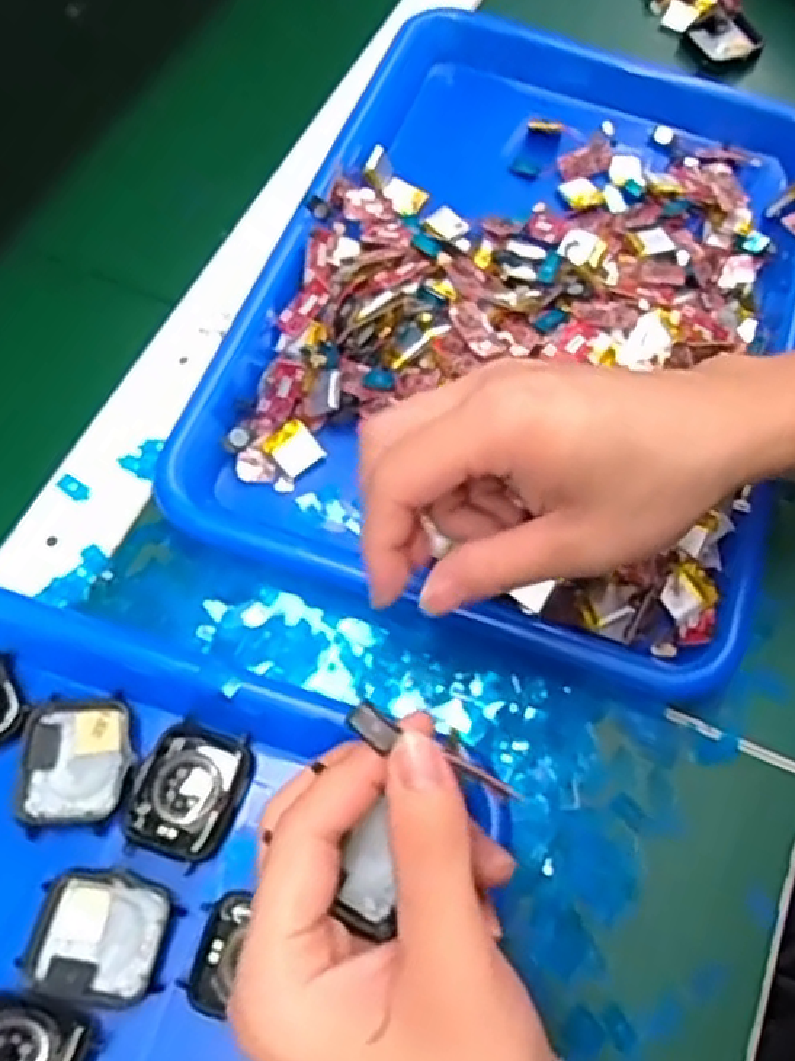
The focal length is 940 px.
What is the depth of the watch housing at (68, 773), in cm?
35.0
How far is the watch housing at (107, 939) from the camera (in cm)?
32.0
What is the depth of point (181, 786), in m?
0.339
